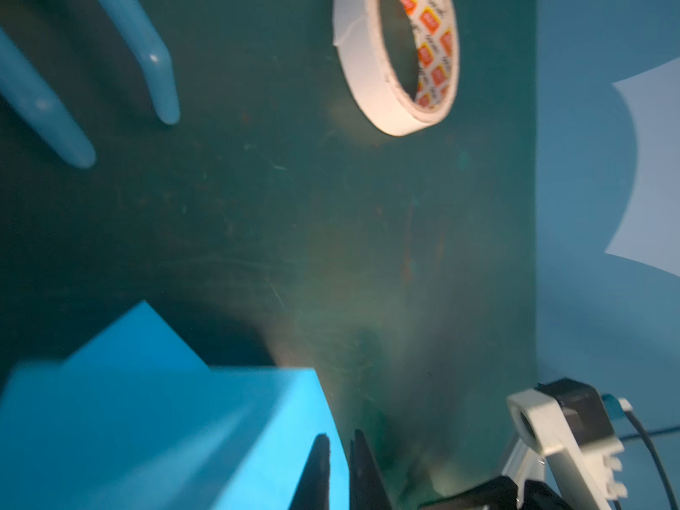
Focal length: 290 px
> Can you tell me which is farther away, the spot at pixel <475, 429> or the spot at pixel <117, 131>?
The spot at pixel <475, 429>.
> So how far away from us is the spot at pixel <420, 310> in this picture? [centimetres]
~22.8 centimeters.
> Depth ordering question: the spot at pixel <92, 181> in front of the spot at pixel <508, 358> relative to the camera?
Yes.
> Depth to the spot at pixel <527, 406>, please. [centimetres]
~18.4 centimeters.
